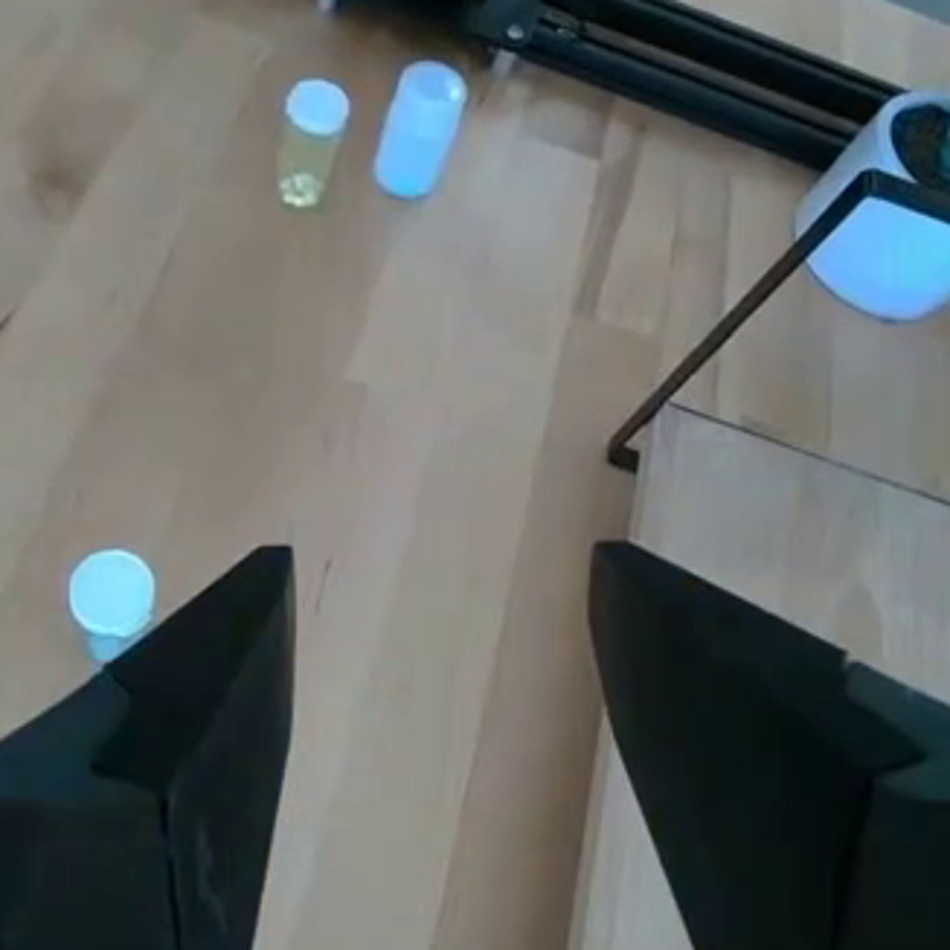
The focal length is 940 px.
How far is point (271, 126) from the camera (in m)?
0.485
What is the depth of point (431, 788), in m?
0.346
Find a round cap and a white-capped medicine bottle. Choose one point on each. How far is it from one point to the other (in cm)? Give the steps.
Round cap: at (114, 582), depth ≈ 29.8 cm
White-capped medicine bottle: at (431, 91), depth ≈ 43.0 cm
Difference across the image ≈ 23.3 cm
Depth difference = 43.0 − 29.8 = 13.2 cm
Total distance = √(difference across the image² + depth difference²) = √(23.3² + 13.2²) = 26.8 cm
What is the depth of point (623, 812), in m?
0.309
